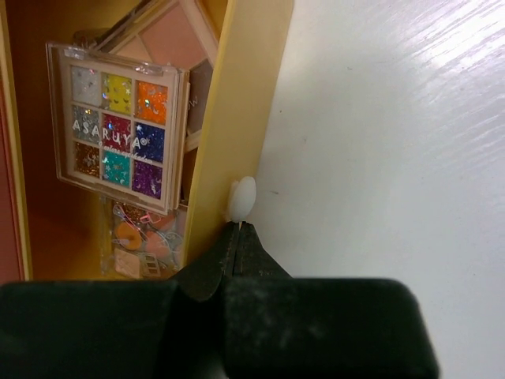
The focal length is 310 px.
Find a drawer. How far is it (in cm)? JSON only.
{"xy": [64, 225], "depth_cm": 18.1}
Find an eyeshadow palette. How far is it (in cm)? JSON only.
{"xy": [120, 108], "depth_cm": 14.9}
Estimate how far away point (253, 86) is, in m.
0.127
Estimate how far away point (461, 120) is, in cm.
12.9
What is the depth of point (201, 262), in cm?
9.4
